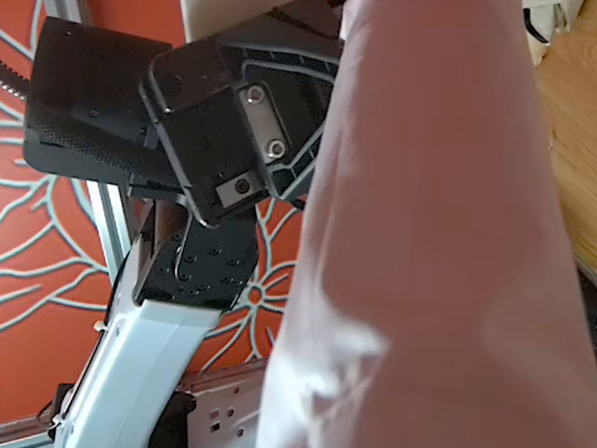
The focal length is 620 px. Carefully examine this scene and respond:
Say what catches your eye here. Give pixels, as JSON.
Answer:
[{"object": "pink fabric", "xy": [435, 256]}]

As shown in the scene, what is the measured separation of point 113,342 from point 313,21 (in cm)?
27.4

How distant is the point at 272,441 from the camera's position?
0.325 ft

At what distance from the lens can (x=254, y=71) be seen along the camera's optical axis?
24.2 cm

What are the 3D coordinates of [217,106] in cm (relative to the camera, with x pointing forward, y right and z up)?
(24.9, -3.0, 4.4)

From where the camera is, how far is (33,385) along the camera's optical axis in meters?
0.87

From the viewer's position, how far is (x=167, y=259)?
0.38 metres

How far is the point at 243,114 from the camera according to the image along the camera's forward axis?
0.25 metres

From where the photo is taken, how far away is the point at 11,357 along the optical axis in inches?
33.49

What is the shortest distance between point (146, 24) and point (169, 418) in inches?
14.84

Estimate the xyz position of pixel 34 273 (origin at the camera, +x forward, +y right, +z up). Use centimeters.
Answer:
(80.6, -29.1, -4.5)

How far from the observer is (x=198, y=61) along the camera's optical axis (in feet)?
0.81

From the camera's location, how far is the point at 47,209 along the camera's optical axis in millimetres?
773
